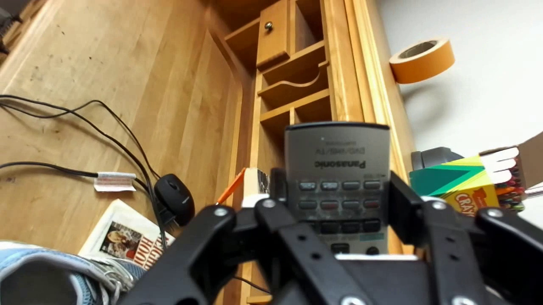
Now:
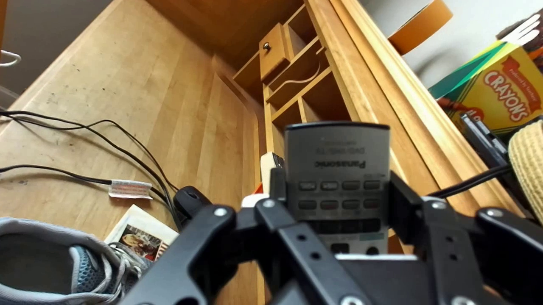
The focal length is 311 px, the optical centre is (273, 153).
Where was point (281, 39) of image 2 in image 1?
[286, 22]
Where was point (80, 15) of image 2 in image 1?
out of view
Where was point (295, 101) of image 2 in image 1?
[287, 111]
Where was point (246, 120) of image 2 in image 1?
[231, 90]
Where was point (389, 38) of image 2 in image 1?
[390, 62]
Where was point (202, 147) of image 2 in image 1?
[185, 125]
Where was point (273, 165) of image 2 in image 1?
[257, 185]
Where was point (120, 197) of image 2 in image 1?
[105, 190]
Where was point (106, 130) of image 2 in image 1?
[92, 111]
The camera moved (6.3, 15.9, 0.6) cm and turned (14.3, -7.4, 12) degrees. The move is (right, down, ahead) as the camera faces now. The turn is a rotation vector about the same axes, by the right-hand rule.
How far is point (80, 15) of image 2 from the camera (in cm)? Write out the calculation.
Same point in image 1: out of view, so can't triangulate
Depth by eye ~ 101.7 cm
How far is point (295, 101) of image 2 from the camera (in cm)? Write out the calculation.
Same point in image 1: (287, 111)
Lens distortion: small
Corrected for the turn = (287, 111) rotated by (-14.3, 7.4, -12) degrees = (326, 182)
Disparity in y = 182 - 101 = 81 px
Pixels from centre = 182 - 153 = 29 px
Depth = (focal length * move down - pixels from centre * move ahead) / disparity = (311 * 15.9 - 29 * 0.6) / 81 = (4944.9 - 17.4) / 81 = 4927.5 / 81 = 60.8 cm
